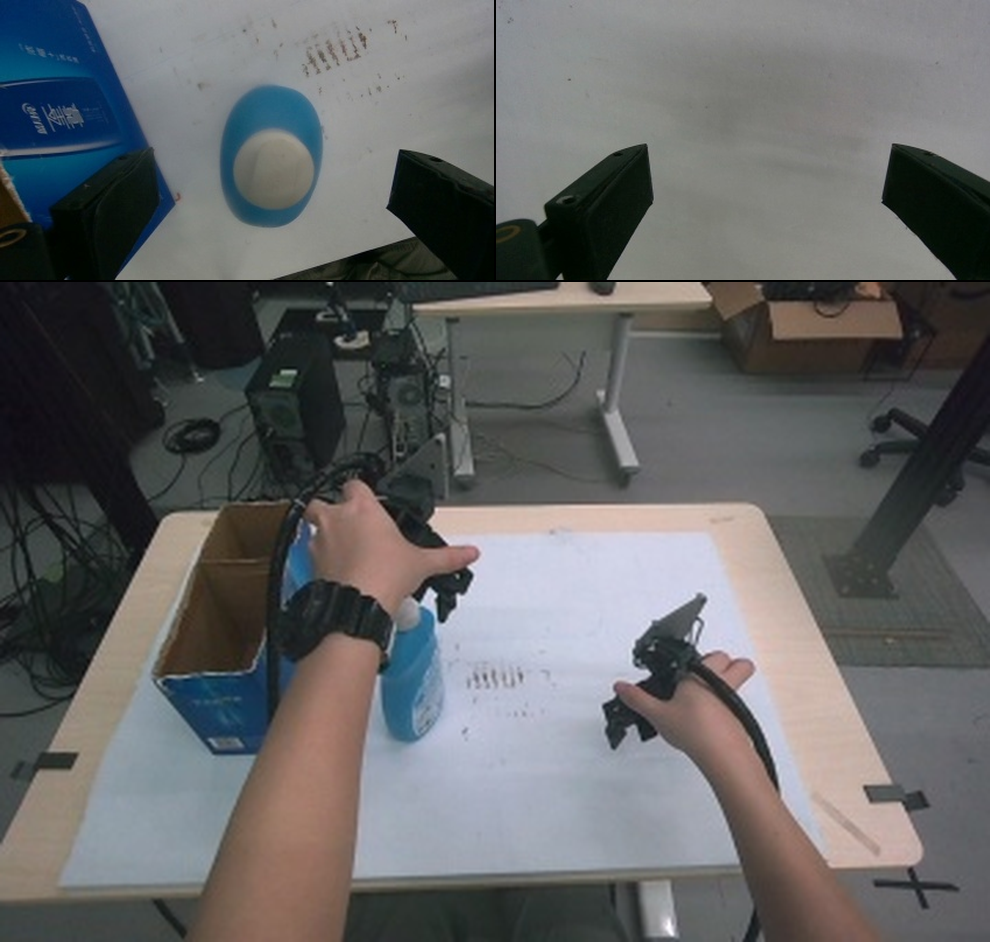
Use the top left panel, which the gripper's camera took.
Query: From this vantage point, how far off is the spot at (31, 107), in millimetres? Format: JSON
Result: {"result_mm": 164}
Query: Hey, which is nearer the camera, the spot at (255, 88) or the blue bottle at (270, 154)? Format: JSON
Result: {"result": "blue bottle at (270, 154)"}
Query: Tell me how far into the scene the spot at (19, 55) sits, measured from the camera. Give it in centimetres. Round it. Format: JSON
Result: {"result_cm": 17}
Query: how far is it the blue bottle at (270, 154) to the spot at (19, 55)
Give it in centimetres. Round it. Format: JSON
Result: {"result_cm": 19}
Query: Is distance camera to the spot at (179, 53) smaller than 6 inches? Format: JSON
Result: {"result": false}
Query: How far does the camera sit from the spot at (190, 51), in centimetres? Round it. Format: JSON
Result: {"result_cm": 28}
